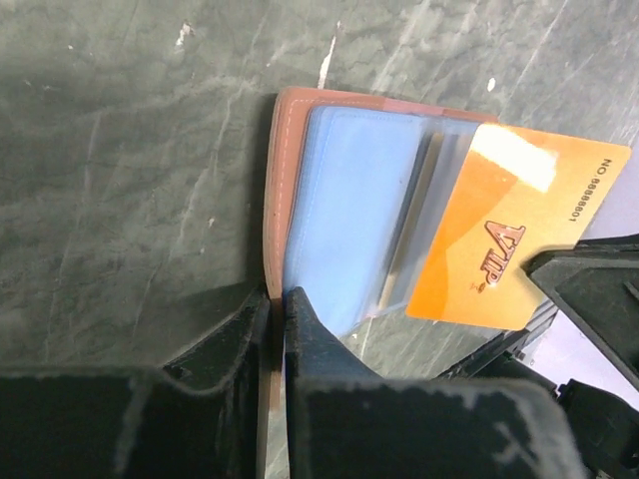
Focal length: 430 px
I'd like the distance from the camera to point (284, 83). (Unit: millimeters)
123 mm
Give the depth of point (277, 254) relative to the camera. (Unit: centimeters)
13.4 cm
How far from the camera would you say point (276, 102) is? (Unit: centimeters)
12.3 cm
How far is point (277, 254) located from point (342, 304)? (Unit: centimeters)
5.4 cm
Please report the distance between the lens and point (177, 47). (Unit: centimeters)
9.6 cm
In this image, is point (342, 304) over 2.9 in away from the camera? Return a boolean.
True
